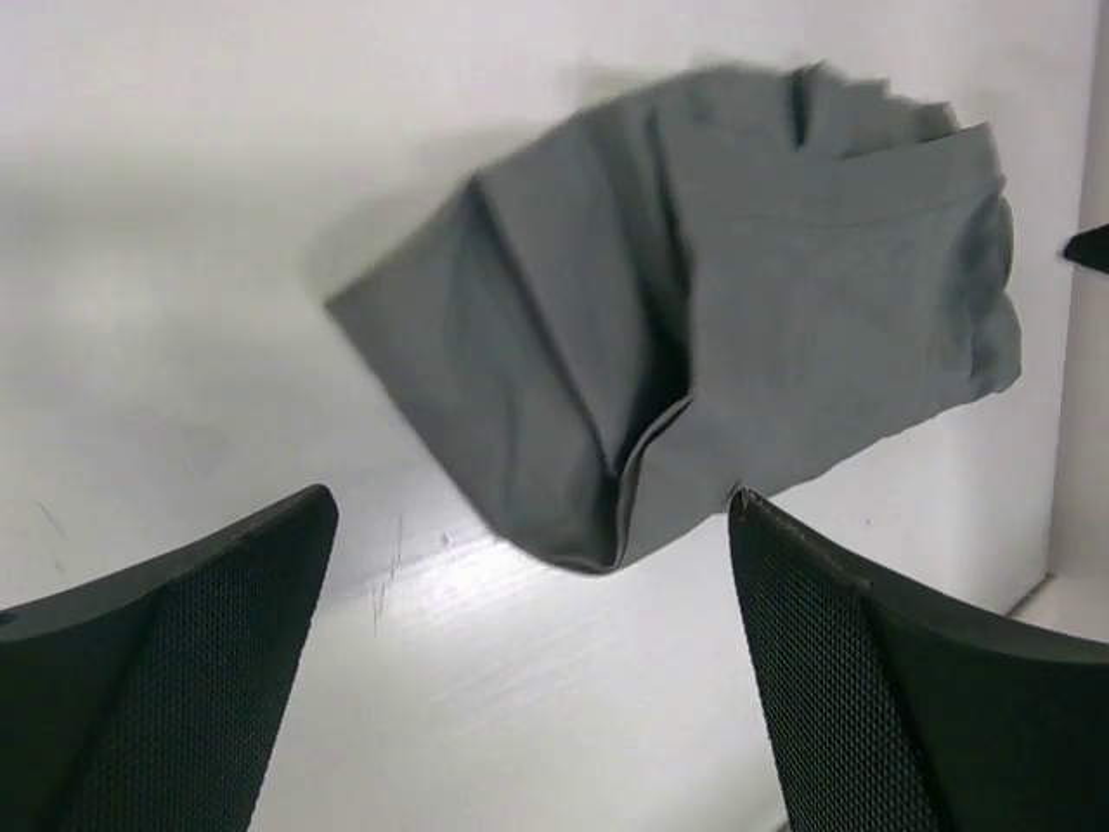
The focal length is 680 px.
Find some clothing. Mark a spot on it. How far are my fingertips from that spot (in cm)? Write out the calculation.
Where the fingertips would meet: at (526, 498), depth ≈ 14.9 cm
Clothing: at (730, 328), depth ≈ 30.7 cm
Forward = object depth - fingertip depth = 30.7 - 14.9 = 15.8 cm
Right of the fingertips ≈ 8.5 cm
Down from the fingertips ≈ -5.9 cm
Total distance = √(forward² + right² + down²) = √(15.8² + 8.5² + (-5.9)²) = 18.9 cm
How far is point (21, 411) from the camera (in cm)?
18.3
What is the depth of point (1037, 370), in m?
0.675
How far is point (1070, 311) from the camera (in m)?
0.716
